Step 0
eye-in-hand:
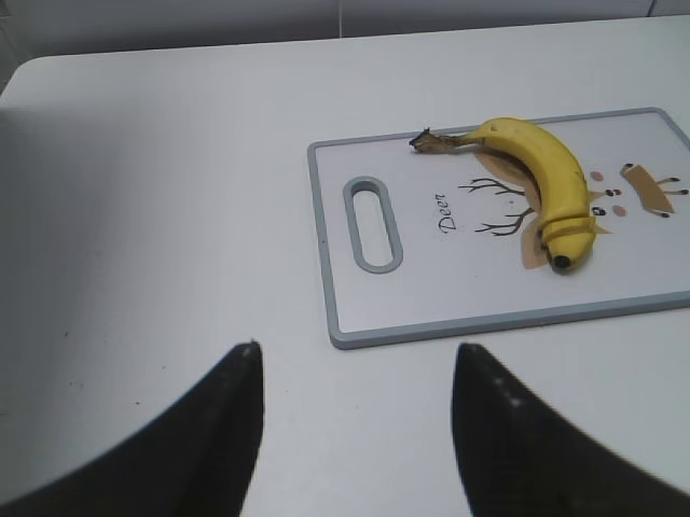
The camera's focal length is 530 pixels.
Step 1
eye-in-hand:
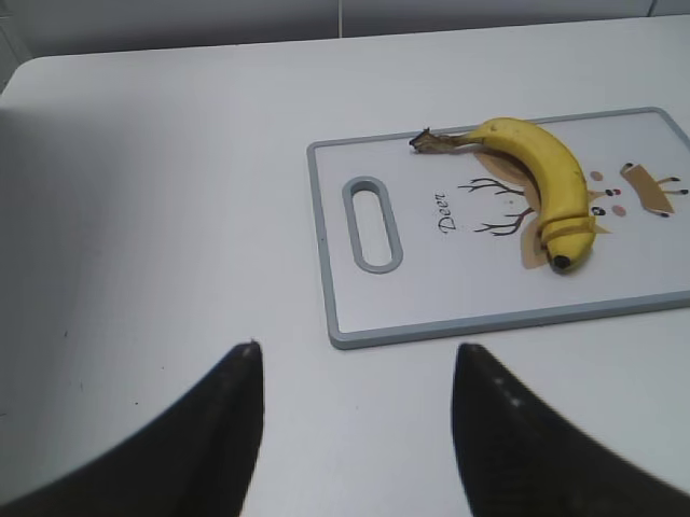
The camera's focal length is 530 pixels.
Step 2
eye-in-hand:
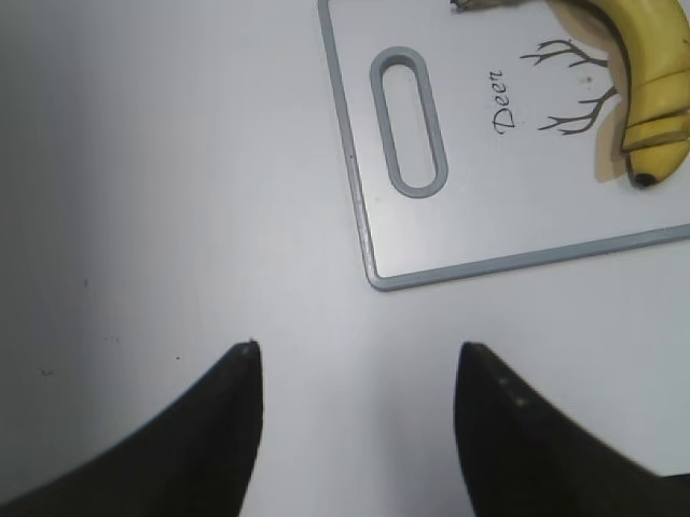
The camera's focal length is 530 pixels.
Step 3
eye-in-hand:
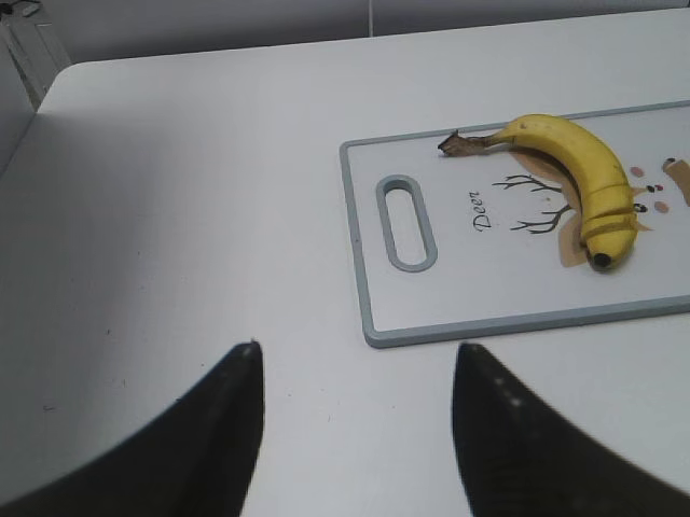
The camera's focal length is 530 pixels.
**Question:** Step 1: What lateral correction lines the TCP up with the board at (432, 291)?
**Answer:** Just about 0.061 metres right.

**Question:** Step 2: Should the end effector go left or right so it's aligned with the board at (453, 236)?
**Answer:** Pretty sure it's right.

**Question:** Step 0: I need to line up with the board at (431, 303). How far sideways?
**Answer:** About 0.059 metres right.

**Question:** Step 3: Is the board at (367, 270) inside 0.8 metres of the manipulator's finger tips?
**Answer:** Yes

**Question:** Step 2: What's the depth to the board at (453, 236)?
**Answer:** It's about 0.351 metres away.

